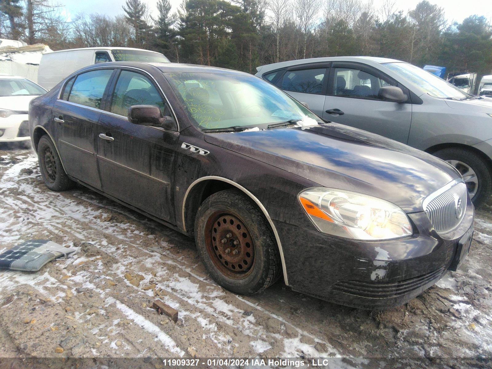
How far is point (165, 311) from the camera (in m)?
2.295
